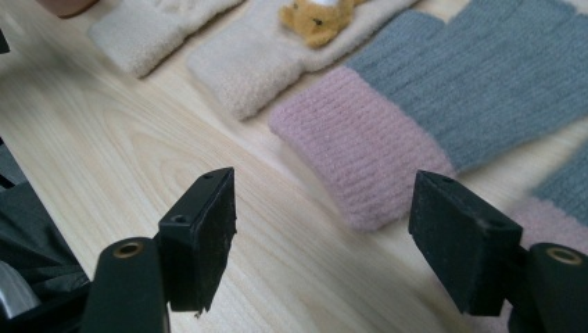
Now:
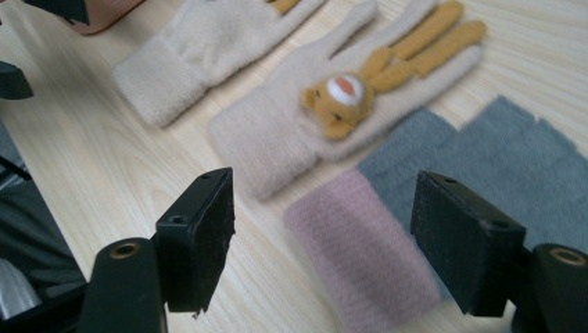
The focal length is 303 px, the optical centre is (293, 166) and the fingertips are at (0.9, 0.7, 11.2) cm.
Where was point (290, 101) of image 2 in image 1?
[269, 24]
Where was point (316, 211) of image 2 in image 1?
[303, 106]
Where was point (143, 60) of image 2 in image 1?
[119, 16]
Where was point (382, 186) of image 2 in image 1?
[371, 76]
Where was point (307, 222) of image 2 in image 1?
[294, 117]
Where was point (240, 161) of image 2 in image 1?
[220, 78]
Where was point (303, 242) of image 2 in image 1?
[291, 136]
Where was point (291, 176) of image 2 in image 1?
[275, 88]
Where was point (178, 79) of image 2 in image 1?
[154, 26]
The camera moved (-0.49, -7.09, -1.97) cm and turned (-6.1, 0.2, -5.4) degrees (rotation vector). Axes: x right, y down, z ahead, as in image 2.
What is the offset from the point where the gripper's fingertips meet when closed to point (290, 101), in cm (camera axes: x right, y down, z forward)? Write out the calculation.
Match in image 1: (269, 24)
Lens distortion: small
Corrected for the turn = (269, 24) rotated by (6.1, -0.2, 5.4) degrees = (282, -19)
Shift in y = -19 − 101 = -120 px
Pixels from centre = -19 − 166 = -185 px
Depth = (focal length × move down − pixels from centre × move ahead) ÷ shift = (303 × (-7.09) − (-185) × (-1.97)) ÷ (-120) = (-2148.27 − 364.45) ÷ (-120) = -2512.72 ÷ (-120) = 20.9 cm
Right of the camera = (x − centre x) × depth ÷ focal length = (290 − 293) × 20.9 ÷ 303 = -0.2 cm
Down from the camera = (y − centre y) × depth ÷ focal length = (101 − 166) × 20.9 ÷ 303 = -4.5 cm
Offset = (right, down, depth) − fingertips = (-0.2, -4.5, 20.9) − (0.9, 0.7, 11.2) = (-1.1, -5.2, 9.7) cm
Would the fingertips close on that exact spot? no
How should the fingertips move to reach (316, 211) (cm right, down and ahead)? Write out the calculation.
Match in image 1: (303, 106)
Lens distortion: small
Corrected for the turn = (303, 106) rotated by (6.1, -0.2, 5.4) degrees = (310, 73)
Shift in y = 73 − 211 = -138 px
Pixels from centre = 73 − 166 = -93 px
Depth = (focal length × move down − pixels from centre × move ahead) ÷ shift = (303 × (-7.09) − (-93) × (-1.97)) ÷ (-138) = (-2148.27 − 183.21) ÷ (-138) = -2331.48 ÷ (-138) = 16.9 cm
Right of the camera = (x − centre x) × depth ÷ focal length = (316 − 293) × 16.9 ÷ 303 = 1.3 cm
Down from the camera = (y − centre y) × depth ÷ focal length = (211 − 166) × 16.9 ÷ 303 = 2.5 cm
Offset = (right, down, depth) − fingertips = (1.3, 2.5, 16.9) − (0.9, 0.7, 11.2) = (0.4, 1.8, 5.7) cm
Would the fingertips close on that exact spot? no
